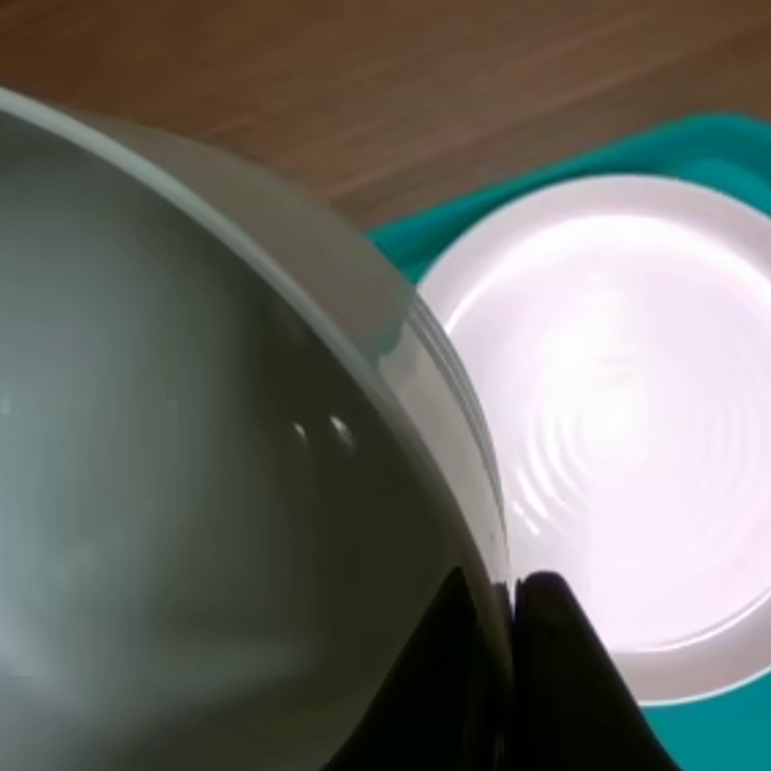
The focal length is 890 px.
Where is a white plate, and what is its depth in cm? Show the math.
Pixel: (657, 333)
Endpoints: (600, 177), (763, 671)
Span in the image = sqrt((763 - 600)**2 + (671 - 177)**2) = 520 px
Physical span ~ 18.0 cm
Distance = focal length * physical span / span in the image = 890 * 18.0 / 520 = 30.8 cm
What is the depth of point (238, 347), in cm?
12.3
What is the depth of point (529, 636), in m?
0.08
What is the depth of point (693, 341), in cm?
33.3
